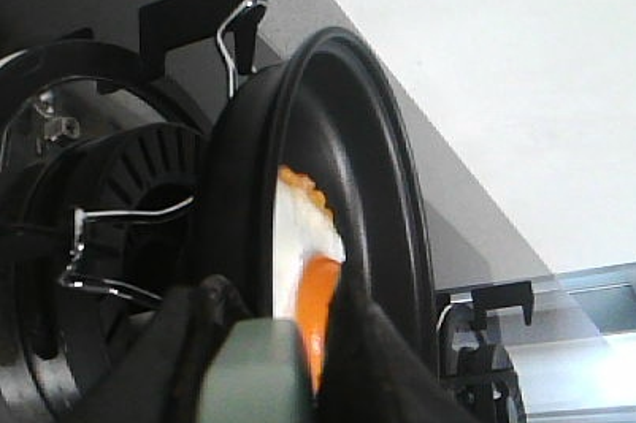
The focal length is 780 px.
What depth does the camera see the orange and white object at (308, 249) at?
9.1 inches
